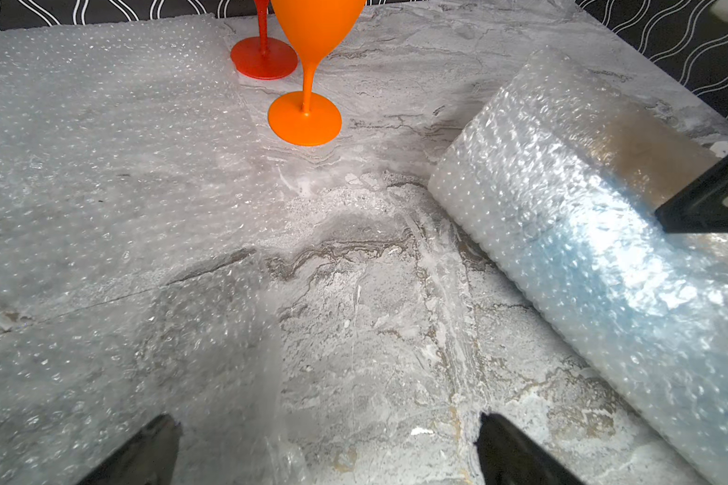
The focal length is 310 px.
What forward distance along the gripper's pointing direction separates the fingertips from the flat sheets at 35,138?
~21.5 cm

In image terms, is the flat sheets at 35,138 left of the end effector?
Yep

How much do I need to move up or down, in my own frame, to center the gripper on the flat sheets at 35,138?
Up by 5.6 cm

